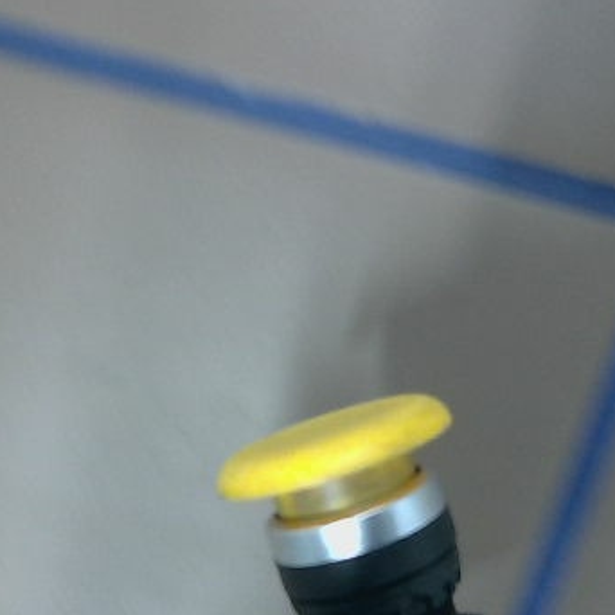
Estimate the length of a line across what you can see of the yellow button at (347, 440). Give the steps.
True size ≈ 4.7 cm
Opposite edges: (217, 484), (446, 408)
Size in pixels = √((446 - 217)² + (484 - 408)²) = 241 px
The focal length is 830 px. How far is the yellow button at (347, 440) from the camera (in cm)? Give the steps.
Depth = focal length × true size / size in pixels = 830 × 4.7 / 241 = 16.2 cm
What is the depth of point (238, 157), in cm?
25.3
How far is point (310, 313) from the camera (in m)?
0.259
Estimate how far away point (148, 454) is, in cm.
26.7
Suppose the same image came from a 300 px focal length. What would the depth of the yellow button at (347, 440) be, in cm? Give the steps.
Depth = focal length × true size / size in pixels = 300 × 4.7 / 241 = 5.9 cm
